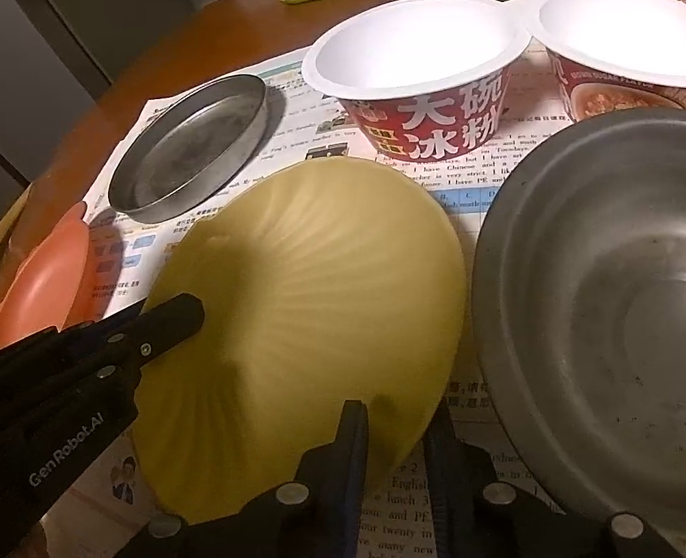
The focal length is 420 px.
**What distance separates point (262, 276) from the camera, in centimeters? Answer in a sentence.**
Point (262, 276) sits 18.4 cm from the camera.

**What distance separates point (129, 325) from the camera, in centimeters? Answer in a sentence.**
Point (129, 325) sits 15.2 cm from the camera.

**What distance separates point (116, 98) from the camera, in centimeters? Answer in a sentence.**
Point (116, 98) sits 51.1 cm from the camera.

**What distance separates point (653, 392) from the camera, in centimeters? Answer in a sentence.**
Point (653, 392) sits 10.5 cm from the camera.

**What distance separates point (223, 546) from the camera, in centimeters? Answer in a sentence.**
Point (223, 546) sits 6.5 cm from the camera.

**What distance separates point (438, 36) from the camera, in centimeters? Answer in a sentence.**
Point (438, 36) sits 19.9 cm from the camera.

